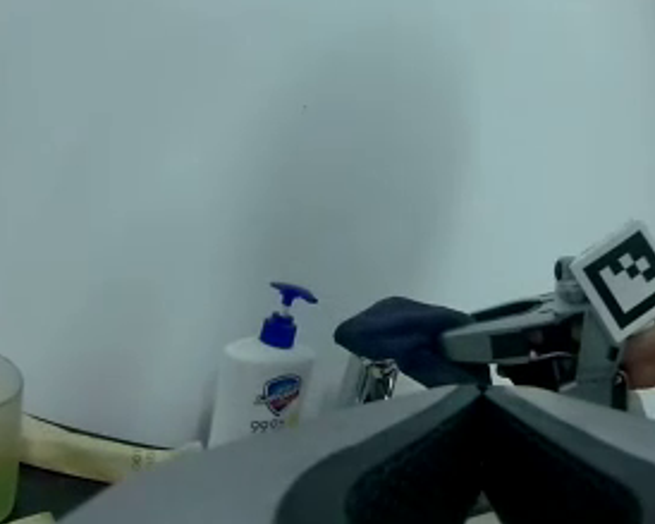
I need to know if the spot at pixel (x=402, y=75) is closer than 11 in to the camera. Answer: No
Which is further off, the cloth located at (x=405, y=328) or the spot at pixel (x=235, y=80)? Tell me briefly. Answer: The spot at pixel (x=235, y=80), I'd say.
Along the viewing direction, how far away is the spot at pixel (x=166, y=331)? A rough figure will do. Tell me briefly. Answer: 15 in or so.
How far away from the viewer does the spot at pixel (x=252, y=314) sit? A rough figure will do. Answer in a sentence. Answer: It's 16 in away.
